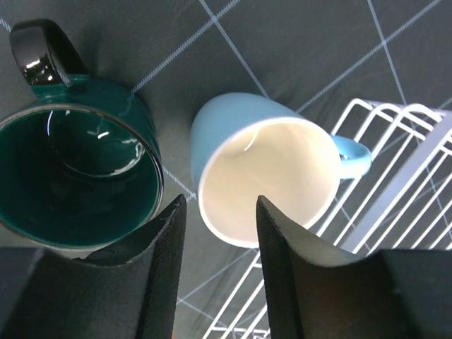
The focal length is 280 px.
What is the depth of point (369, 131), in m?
0.280
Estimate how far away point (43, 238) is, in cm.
15.4
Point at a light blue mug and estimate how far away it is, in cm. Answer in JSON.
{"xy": [255, 148], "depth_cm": 24.0}
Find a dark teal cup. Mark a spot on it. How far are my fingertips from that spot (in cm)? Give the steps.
Where the fingertips would meet: pixel (220, 205), depth ≈ 14.9 cm
Dark teal cup: pixel (82, 173), depth ≈ 21.8 cm
Ahead = object depth - fingertip depth = 21.8 - 14.9 = 6.9 cm
Right of the fingertips ≈ -11.1 cm
Down from the fingertips ≈ -1.6 cm
Total distance = √(ahead² + right² + down²) = √(6.9² + (-11.1)² + (-1.6)²) = 13.2 cm
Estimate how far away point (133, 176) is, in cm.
21.6
